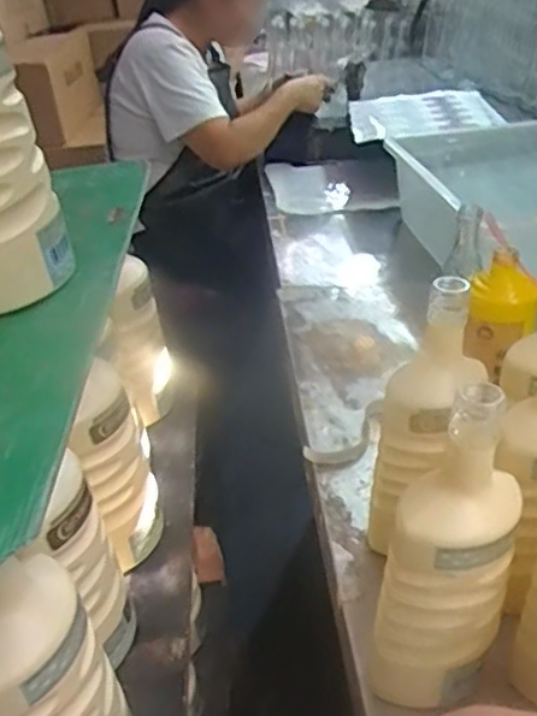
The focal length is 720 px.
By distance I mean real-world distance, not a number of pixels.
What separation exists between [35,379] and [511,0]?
1557mm

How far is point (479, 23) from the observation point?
1679 millimetres

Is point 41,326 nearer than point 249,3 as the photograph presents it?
Yes

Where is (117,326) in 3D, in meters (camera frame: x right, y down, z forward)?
(-0.157, -0.032, 0.756)

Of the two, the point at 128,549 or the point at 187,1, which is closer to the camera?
the point at 128,549

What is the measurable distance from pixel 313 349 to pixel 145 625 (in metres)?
0.508

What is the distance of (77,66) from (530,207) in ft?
4.484

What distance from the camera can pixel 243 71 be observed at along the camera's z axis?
9.157ft

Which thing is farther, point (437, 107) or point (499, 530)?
point (437, 107)

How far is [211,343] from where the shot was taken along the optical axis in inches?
73.90

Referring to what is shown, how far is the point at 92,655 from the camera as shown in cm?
41.4

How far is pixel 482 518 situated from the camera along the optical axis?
456 millimetres

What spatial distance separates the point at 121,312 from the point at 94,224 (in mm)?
116

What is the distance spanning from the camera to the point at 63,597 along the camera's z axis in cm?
39.7

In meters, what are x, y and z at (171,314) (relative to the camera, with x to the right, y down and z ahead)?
(-0.244, -0.106, 1.830)

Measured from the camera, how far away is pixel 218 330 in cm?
186.7

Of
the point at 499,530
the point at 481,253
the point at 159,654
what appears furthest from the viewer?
the point at 481,253

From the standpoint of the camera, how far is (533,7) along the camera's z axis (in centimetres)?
157.9

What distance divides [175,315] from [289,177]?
0.437 meters

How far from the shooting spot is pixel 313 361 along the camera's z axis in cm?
98.8

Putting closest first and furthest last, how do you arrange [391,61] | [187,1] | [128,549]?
[128,549] → [187,1] → [391,61]

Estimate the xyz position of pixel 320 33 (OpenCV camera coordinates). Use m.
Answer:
(0.158, -0.984, 2.290)

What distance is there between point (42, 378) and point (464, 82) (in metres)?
1.630
